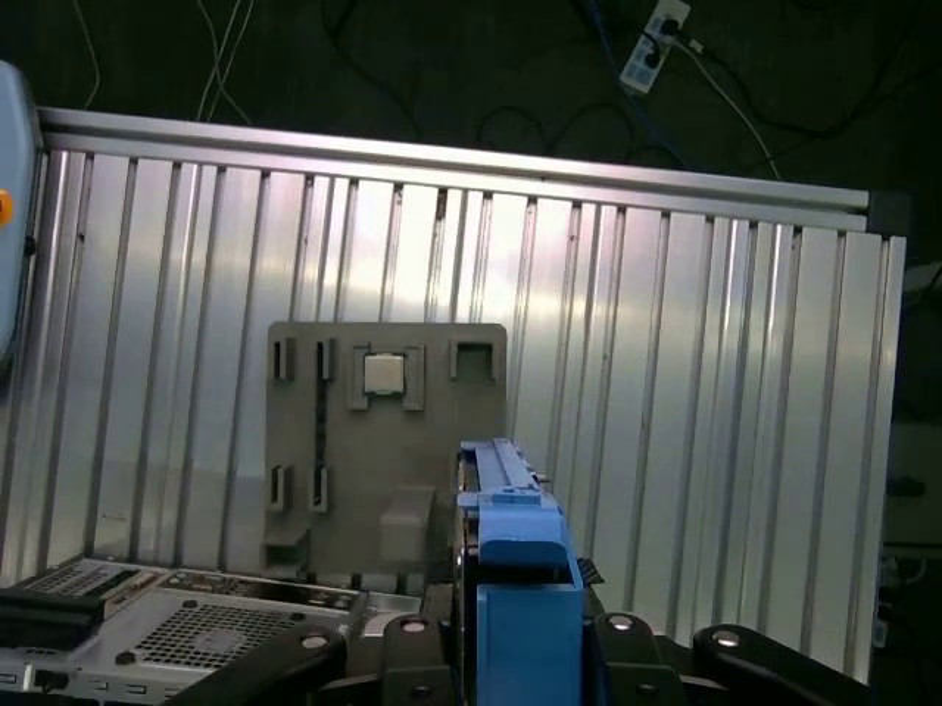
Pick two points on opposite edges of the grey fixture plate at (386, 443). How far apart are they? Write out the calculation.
Real size ≈ 23.3 cm
Edge pixels: (382, 590), (387, 323)
Apparent size = √((387 - 382)² + (590 - 323)²) = 267 px
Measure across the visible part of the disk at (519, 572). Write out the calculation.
Real size ≈ 2.7 cm
Edge pixels: (457, 572), (580, 572)
Apparent size = 580 - 457 = 123 px
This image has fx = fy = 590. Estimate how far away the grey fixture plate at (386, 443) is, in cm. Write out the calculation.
Distance from the camera = focal length · real size / apparent size = 590 · 23.3 / 267 = 51.5 cm
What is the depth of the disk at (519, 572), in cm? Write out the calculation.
Distance from the camera = focal length · real size / apparent size = 590 · 2.7 / 123 = 13.0 cm
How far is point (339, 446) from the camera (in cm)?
50.4
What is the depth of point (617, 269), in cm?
52.1
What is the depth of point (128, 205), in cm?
52.2
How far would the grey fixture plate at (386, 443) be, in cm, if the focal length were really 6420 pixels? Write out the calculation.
Distance from the camera = focal length · real size / apparent size = 6420 · 23.3 / 267 = 560.2 cm
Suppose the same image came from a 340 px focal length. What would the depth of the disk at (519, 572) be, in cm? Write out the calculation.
Distance from the camera = focal length · real size / apparent size = 340 · 2.7 / 123 = 7.5 cm
